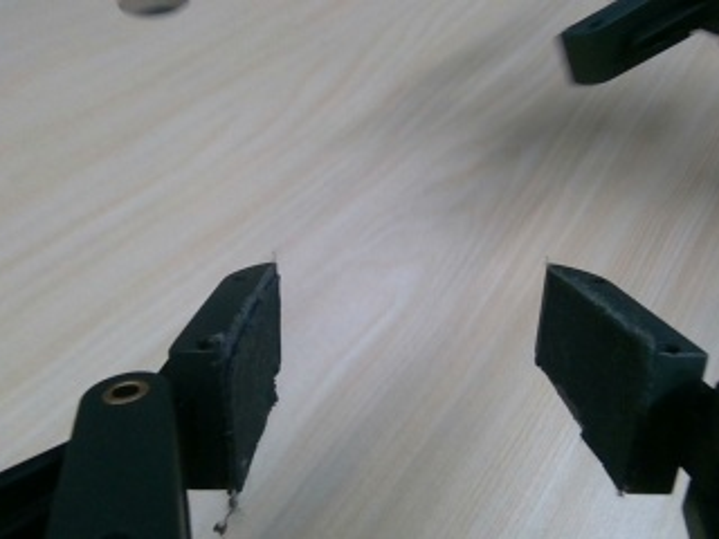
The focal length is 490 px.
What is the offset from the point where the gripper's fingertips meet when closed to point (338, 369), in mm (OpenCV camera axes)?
(-20, 32, 81)

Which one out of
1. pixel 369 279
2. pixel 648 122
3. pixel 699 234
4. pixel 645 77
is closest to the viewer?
pixel 369 279

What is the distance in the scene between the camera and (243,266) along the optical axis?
0.222 metres

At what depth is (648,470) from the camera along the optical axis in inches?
2.86

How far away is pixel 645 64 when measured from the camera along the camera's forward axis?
12.98 inches

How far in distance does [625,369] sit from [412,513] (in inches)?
4.60

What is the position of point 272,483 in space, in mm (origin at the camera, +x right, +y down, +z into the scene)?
(-30, 75, 170)

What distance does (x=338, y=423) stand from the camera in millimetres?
183

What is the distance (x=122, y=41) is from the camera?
0.320m

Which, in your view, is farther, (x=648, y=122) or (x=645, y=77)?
(x=645, y=77)

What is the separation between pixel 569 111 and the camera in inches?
11.64

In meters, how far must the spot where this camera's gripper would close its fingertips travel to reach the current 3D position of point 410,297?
0.102

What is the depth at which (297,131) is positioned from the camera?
0.276 meters

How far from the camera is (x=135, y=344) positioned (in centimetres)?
19.8

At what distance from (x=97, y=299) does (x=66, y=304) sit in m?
0.013

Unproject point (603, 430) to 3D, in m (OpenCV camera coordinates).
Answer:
(0.040, 0.027, 0.080)

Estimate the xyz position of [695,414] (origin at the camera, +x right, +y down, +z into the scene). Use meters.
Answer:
(0.049, 0.021, 0.069)

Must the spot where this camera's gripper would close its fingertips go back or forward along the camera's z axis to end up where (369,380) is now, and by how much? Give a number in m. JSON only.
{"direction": "forward", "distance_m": 0.079}

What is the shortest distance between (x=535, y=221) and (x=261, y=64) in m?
0.197

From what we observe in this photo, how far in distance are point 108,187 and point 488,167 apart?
19.8cm

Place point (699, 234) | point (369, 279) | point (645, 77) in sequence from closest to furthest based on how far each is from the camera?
point (369, 279), point (699, 234), point (645, 77)

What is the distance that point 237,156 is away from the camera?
26.2 cm

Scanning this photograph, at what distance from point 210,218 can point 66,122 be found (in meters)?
0.115

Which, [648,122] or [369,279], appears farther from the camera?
[648,122]

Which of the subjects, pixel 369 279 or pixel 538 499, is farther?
pixel 369 279

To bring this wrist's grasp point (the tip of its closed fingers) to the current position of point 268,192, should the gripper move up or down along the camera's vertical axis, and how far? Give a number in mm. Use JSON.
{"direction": "up", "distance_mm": 47}

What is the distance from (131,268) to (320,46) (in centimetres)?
19.8
